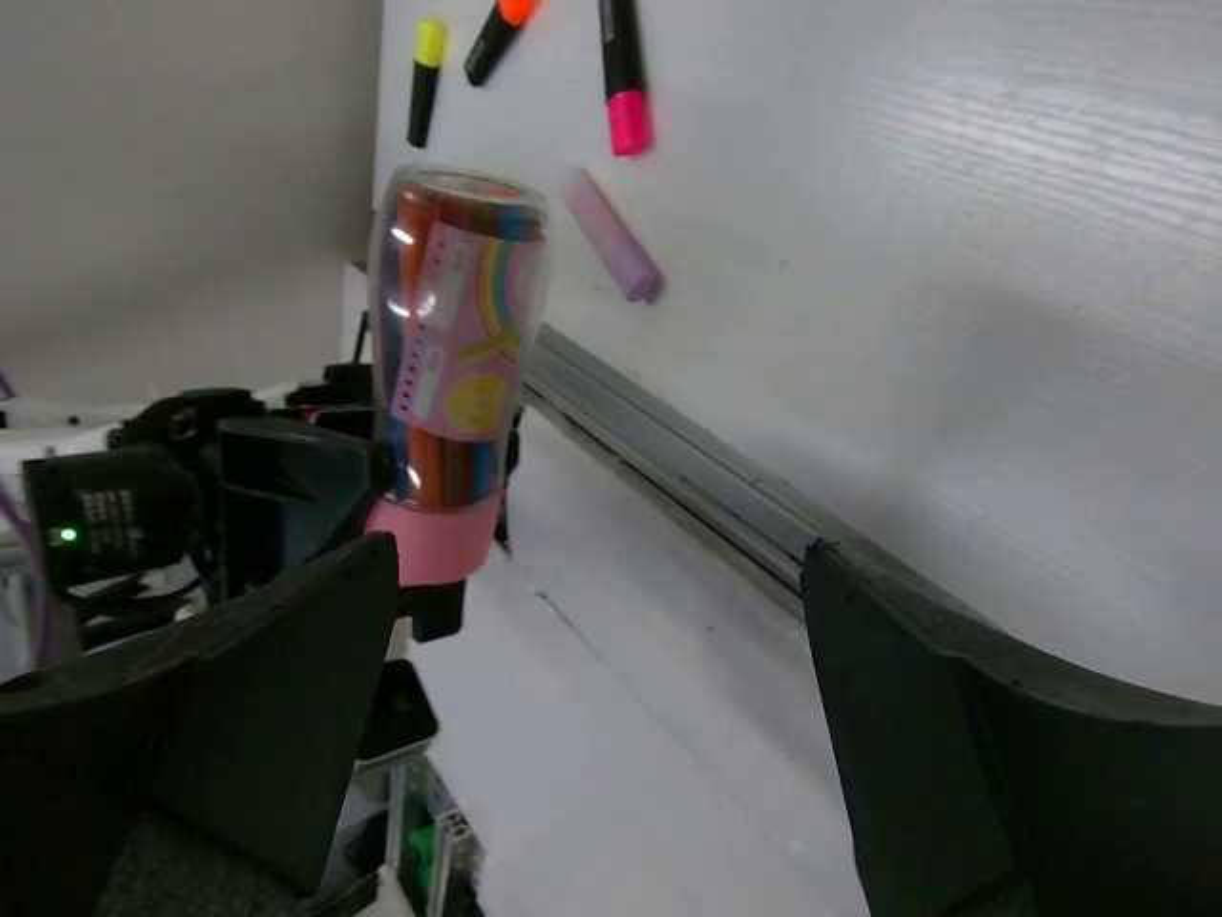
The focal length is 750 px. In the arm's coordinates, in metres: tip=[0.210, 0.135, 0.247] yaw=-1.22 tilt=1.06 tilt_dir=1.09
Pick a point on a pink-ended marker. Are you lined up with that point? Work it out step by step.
Pink-ended marker: at (638, 277)
Where the gripper would land if lowered straight down: (1072, 439)
Offset right in the picture ~ -0.250 m
Offset up in the picture ~ 0.072 m
Picture right, in the arm's axes = (cos(yaw), sin(yaw)) = (cos(-1.22), sin(-1.22)) = (0.344, -0.939)
Picture up, in the arm's axes = (-sin(yaw), cos(yaw)) = (0.939, 0.344)
Move = offset right * picture right + offset up * picture up = -0.250 * (0.344, -0.939) + 0.072 * (0.939, 0.344) = (-0.018, 0.260) m
Target = tip + move = (0.210, 0.135) + (-0.018, 0.260) = (0.192, 0.395) m
Length of the move = sqrt((-0.018)**2 + 0.260**2) = 0.261 m
Lined up (within 0.02 m)? 0.261 >= 0.02, so no
